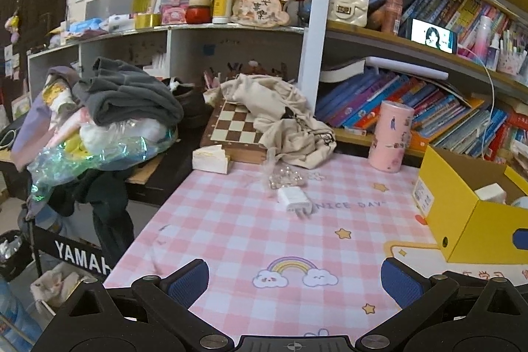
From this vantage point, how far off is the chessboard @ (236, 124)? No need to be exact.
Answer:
59 cm
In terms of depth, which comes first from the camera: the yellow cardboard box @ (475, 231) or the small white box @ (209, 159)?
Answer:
the yellow cardboard box
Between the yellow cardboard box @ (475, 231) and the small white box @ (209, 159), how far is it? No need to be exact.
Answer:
50 cm
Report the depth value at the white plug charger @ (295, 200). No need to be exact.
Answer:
44 cm
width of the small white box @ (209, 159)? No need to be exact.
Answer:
6 cm
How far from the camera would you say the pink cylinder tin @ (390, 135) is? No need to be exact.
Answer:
61 cm
